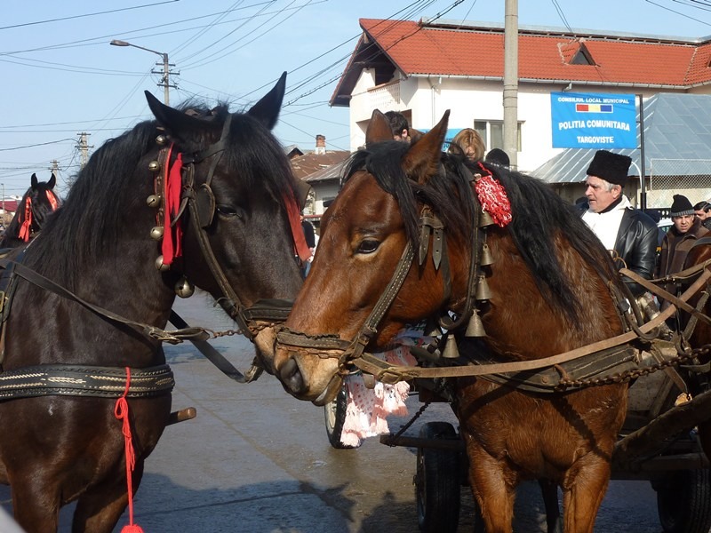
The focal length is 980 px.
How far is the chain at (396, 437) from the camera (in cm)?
465.0
